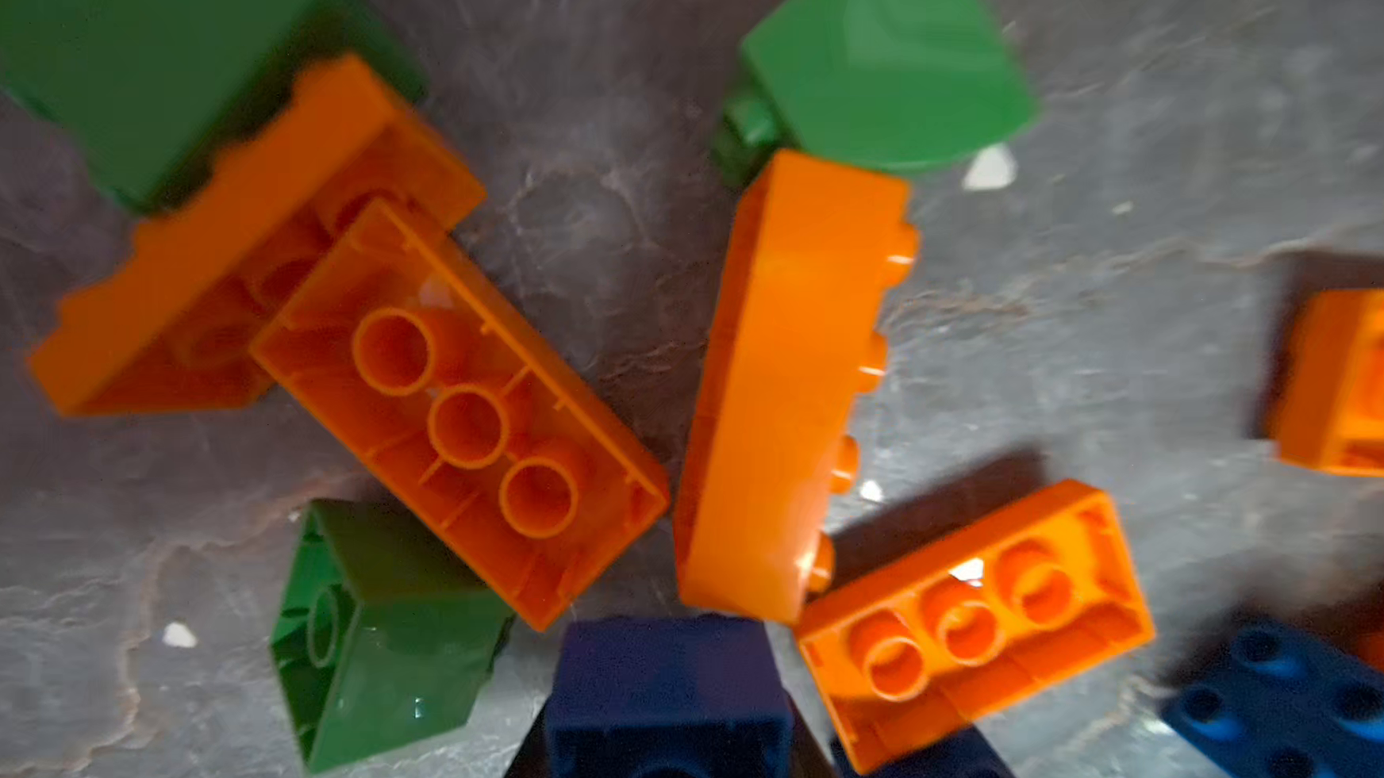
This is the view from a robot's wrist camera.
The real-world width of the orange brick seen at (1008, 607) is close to 3.4 centimetres.
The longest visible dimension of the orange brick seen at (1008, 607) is 6.4 centimetres.
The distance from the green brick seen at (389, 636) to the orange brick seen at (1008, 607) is 11.7 centimetres.
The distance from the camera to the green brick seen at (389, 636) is 8.8 centimetres.
